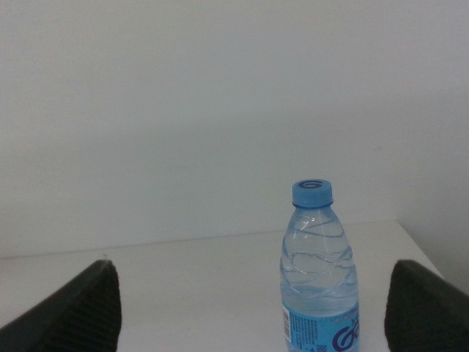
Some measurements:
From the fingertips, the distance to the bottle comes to 25 centimeters.
